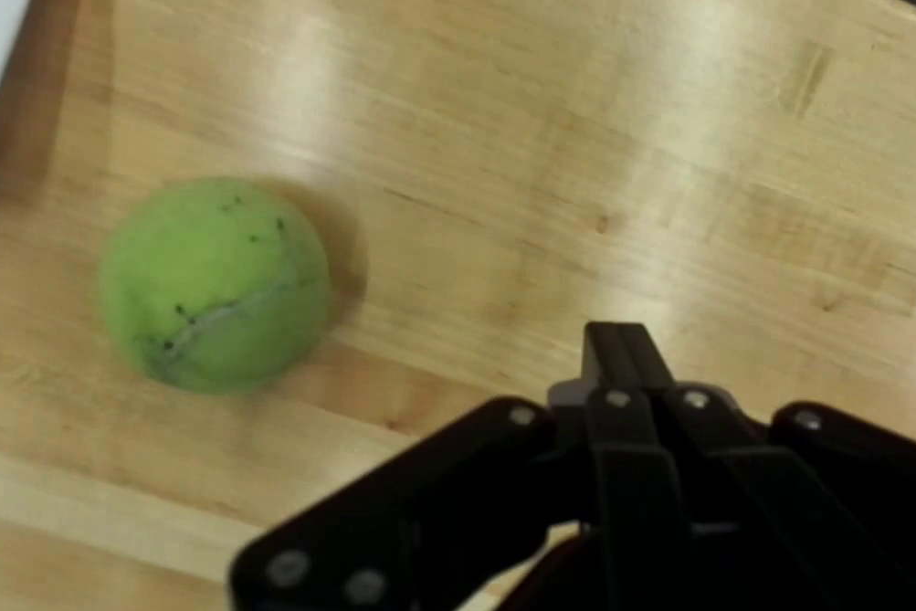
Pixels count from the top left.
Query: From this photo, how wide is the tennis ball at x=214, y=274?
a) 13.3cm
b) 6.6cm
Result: b
